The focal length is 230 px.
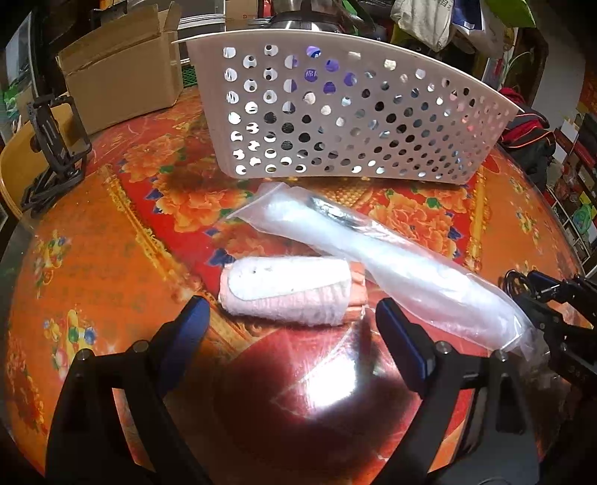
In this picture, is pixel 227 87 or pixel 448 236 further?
pixel 448 236

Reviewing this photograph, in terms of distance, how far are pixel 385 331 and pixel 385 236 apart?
0.210 feet

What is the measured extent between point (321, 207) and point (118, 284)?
0.153 meters

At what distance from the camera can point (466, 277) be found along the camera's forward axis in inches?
4.78

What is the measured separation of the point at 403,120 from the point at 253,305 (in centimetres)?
15.1

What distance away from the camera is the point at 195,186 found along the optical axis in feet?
0.612

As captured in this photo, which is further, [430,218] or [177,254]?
[430,218]

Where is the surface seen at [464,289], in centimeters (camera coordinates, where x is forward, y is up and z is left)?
(11.7, -3.5, -11.3)

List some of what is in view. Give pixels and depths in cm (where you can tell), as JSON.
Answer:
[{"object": "table", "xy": [93, 261]}, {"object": "white basket", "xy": [336, 112], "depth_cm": 12.9}, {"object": "rolled pink towel", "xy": [287, 295], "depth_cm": 10.4}]

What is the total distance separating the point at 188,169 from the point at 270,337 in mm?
171

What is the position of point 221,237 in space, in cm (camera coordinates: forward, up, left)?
(15.5, -0.1, 5.0)

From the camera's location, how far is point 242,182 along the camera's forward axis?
0.626 feet

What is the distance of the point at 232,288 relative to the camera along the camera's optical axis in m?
0.105

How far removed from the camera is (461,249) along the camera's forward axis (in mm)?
159

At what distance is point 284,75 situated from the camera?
106 millimetres

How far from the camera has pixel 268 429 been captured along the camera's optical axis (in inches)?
3.35

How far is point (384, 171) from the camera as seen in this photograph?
180 millimetres

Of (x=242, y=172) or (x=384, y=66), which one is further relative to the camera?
(x=242, y=172)
